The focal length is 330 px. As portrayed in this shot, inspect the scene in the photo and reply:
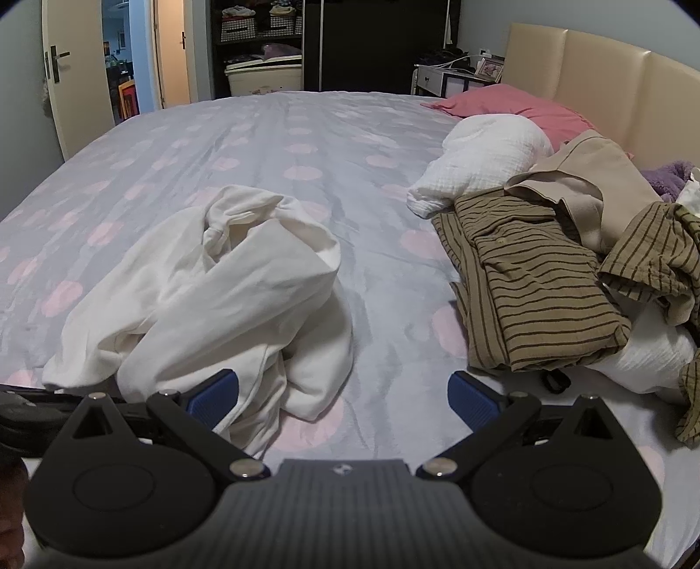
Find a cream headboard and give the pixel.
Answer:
(604, 75)

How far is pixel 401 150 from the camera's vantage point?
69.2cm

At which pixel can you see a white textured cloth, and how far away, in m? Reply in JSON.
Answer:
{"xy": [486, 153], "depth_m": 0.463}

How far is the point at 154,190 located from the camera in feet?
1.73

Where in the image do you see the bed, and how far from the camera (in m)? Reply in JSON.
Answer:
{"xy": [271, 145], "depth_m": 0.685}

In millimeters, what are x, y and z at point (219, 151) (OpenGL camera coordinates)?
(-290, 329, -661)

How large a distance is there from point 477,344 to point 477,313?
3.1cm

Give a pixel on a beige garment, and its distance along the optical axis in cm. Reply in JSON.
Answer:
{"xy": [600, 184], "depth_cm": 29.4}

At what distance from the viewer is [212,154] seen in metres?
0.65

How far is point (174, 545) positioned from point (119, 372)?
197 millimetres

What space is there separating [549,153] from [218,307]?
2.015 feet

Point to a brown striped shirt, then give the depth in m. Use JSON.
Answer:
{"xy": [534, 289], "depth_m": 0.266}

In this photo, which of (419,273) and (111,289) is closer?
(111,289)

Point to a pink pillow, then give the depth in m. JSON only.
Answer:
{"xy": [516, 105], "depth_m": 0.831}

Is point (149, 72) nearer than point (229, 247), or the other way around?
point (229, 247)

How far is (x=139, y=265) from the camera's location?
257 millimetres

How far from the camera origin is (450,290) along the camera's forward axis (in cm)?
35.8

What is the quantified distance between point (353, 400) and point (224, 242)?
16.6 cm

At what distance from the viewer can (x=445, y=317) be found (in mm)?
327

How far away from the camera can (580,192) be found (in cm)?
32.6

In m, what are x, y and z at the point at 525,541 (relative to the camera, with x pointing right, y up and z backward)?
(0.028, -0.038, -0.034)

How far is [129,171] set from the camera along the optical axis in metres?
0.61

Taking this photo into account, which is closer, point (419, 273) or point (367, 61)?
point (419, 273)
